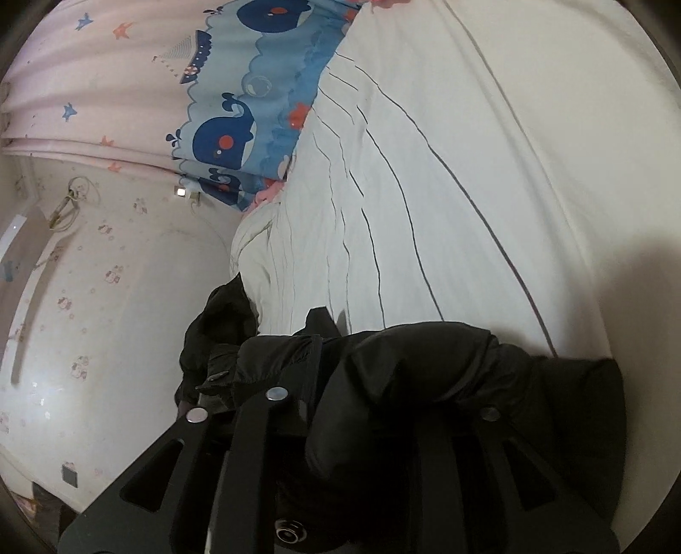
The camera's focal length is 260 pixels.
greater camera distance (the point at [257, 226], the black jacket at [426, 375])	the point at [257, 226]
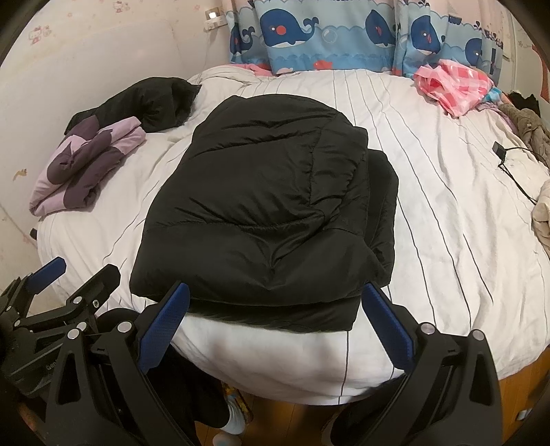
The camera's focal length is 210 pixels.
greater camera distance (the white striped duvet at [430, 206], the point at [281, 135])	the white striped duvet at [430, 206]
